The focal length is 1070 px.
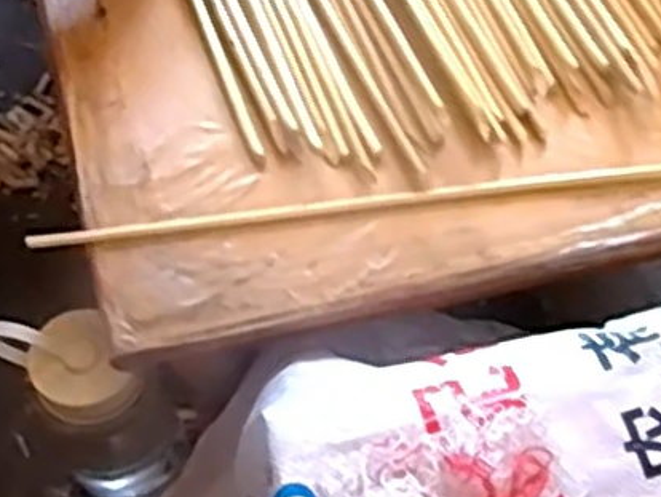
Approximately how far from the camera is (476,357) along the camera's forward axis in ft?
1.72

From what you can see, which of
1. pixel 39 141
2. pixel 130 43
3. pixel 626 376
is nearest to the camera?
pixel 626 376

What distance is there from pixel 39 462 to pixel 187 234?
27.6 cm

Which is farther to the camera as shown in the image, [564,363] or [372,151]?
[372,151]

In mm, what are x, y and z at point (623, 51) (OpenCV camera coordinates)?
(182, -121, 661)

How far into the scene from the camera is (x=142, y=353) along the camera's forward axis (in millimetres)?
584

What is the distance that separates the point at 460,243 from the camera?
1.989 feet

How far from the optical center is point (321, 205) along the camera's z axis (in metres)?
0.62

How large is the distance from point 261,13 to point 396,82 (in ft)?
0.32

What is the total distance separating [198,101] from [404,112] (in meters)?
0.12

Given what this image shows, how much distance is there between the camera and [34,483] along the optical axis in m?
0.79

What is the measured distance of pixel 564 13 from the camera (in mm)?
681

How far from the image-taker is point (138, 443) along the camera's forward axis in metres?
0.79

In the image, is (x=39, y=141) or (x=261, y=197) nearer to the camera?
(x=261, y=197)

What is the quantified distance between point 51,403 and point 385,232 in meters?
0.22

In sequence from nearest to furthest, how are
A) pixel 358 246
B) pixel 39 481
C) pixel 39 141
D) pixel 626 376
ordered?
1. pixel 626 376
2. pixel 358 246
3. pixel 39 481
4. pixel 39 141

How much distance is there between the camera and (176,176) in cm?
63.1

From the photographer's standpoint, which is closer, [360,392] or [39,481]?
[360,392]

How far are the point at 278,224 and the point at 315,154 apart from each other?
49 millimetres

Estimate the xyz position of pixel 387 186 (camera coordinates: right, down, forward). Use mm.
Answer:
(34, -36, 627)

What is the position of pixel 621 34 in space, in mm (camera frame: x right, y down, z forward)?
(183, -134, 670)

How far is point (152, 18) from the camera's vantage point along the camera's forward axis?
0.68 metres

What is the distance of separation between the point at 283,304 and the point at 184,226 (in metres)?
0.07
